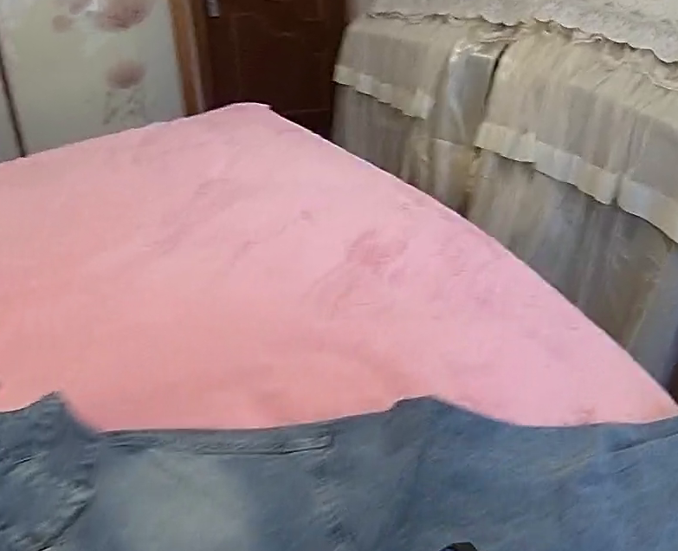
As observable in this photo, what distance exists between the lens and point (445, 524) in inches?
14.87

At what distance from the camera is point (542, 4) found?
1238 mm

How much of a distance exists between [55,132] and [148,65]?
0.463 metres

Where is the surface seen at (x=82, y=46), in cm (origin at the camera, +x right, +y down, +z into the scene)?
(-92.2, -96.1, 181.3)

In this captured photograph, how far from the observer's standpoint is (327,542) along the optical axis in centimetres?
36.9

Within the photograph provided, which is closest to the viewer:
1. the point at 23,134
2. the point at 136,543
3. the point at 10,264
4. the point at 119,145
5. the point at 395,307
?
the point at 136,543

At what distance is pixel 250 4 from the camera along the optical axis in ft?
8.623

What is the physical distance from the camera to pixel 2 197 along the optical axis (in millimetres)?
1054

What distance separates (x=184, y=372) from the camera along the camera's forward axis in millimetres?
536

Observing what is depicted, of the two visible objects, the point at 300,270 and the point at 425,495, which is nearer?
the point at 425,495

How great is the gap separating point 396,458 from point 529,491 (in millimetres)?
126

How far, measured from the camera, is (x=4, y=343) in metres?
0.576

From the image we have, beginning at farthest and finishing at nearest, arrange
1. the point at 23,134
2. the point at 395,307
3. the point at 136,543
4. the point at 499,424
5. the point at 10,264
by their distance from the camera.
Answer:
the point at 23,134, the point at 10,264, the point at 395,307, the point at 499,424, the point at 136,543

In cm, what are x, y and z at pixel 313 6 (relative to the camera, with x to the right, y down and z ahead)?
(-4.9, -154.2, 279.2)

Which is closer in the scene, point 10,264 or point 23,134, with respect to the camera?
point 10,264

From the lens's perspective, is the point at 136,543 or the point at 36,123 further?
the point at 36,123

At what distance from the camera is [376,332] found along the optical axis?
604 mm

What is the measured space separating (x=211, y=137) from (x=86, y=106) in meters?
0.968

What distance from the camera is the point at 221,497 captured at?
0.403 metres

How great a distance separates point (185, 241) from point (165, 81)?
152.3 centimetres

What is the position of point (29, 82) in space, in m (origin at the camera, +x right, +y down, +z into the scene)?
(-1.135, -0.830, 1.764)

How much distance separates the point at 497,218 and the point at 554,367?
2.755 feet

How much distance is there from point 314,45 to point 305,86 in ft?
0.835
